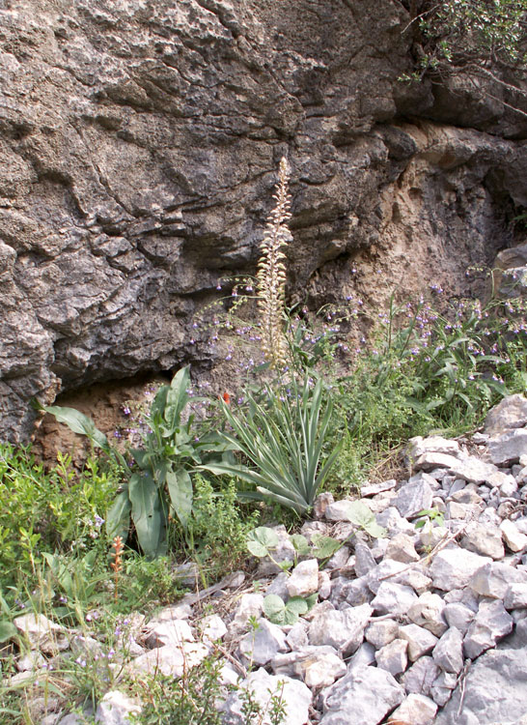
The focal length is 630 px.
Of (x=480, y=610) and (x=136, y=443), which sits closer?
(x=480, y=610)

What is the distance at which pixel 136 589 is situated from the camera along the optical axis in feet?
8.70

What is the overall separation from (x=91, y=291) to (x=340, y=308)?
1665mm

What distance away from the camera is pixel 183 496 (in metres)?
3.11

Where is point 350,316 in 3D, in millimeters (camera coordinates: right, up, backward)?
(607, 318, -4395)

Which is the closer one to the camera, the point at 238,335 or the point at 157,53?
the point at 157,53

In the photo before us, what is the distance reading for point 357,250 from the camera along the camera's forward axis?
4.75 meters

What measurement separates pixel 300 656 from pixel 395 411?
163 cm

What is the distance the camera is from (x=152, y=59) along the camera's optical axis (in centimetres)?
339

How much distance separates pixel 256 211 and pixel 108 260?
1048 millimetres

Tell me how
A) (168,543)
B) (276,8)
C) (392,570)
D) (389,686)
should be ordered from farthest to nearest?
(276,8) → (168,543) → (392,570) → (389,686)

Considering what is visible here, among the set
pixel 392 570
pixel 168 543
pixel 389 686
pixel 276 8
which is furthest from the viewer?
pixel 276 8

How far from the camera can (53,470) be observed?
10.5 ft

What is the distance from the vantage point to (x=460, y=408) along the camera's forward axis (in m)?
3.88

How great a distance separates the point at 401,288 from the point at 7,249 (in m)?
2.92

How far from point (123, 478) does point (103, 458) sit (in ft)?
0.75

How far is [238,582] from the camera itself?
109 inches

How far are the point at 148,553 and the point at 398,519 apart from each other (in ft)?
3.82

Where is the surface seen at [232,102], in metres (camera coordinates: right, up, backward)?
(-0.18, 1.52, -3.72)

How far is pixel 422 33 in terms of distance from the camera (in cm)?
433

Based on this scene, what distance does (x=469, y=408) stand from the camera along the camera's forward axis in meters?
3.74

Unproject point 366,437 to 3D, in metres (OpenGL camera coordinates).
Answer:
(0.58, -0.42, -3.57)

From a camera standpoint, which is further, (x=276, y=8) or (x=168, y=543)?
(x=276, y=8)
